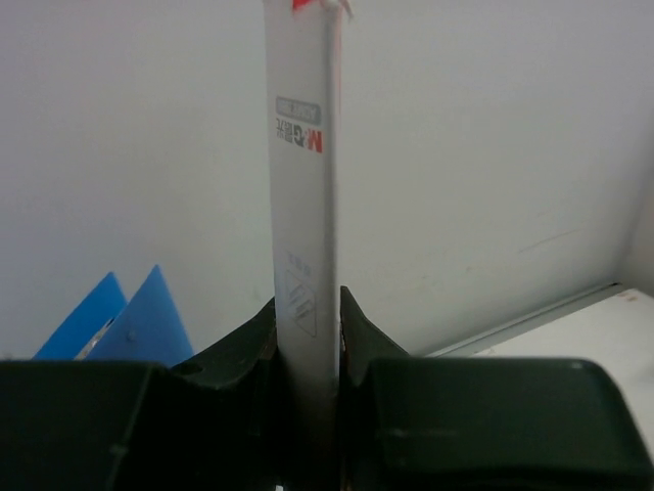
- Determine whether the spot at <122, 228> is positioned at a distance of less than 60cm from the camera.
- yes
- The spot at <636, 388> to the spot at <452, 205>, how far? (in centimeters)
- about 42.8cm
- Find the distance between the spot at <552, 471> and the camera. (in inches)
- about 1.1in
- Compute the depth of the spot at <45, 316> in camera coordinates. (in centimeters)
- about 44.1cm
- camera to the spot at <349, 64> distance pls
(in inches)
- about 18.8in
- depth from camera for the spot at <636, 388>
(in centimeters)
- about 64.9cm
